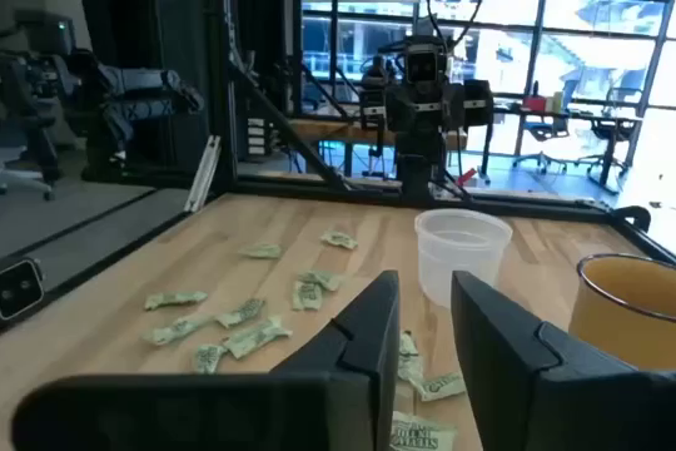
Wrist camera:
lateral offset of the amber mug at x=655, y=317 from the gripper fingers in centimeters? Leave out the unit. Positive means right.
16.8

Advance the TCP 7.2 cm along its approach direction: would it remain short of the amber mug at x=655, y=317? Return a boolean.
true

